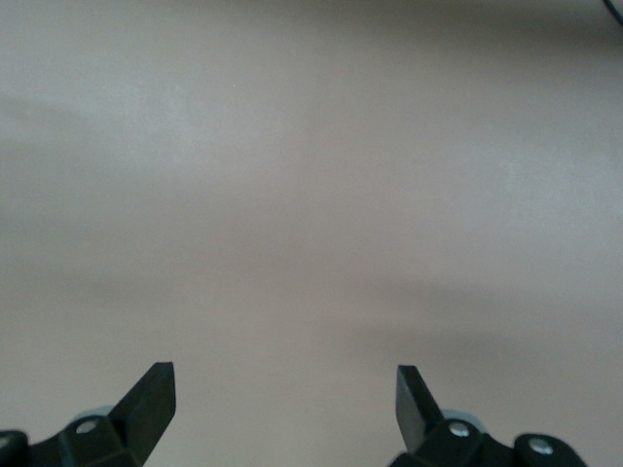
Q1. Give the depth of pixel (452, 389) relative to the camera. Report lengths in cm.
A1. 57.3

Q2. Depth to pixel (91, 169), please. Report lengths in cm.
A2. 53.6

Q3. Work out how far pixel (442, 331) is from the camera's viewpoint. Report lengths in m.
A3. 0.563

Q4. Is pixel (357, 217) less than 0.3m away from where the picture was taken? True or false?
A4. False.

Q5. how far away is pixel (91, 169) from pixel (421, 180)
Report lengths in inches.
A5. 18.6

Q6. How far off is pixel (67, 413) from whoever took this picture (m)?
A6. 0.577

